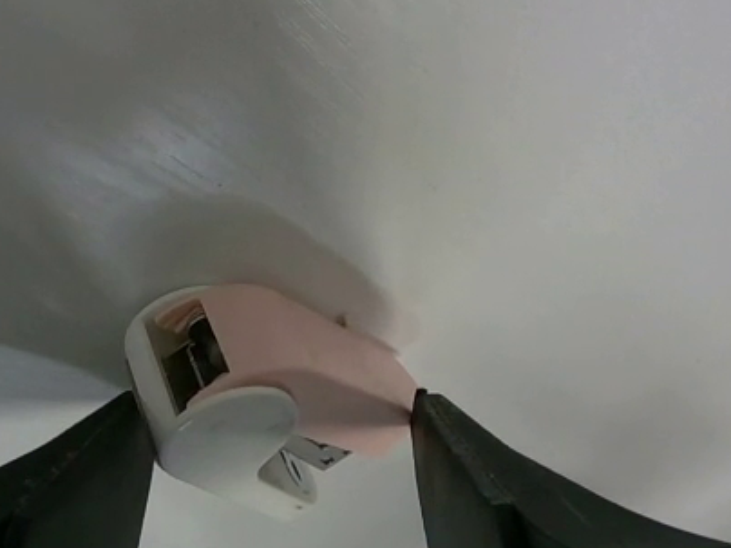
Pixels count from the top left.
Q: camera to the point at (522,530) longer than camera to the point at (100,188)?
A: Nope.
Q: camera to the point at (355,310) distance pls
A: 15.0 cm.
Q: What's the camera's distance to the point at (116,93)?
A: 9.5 cm.
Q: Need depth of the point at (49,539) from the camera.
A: 8.4 cm.
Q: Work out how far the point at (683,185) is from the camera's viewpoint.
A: 15.6 cm.
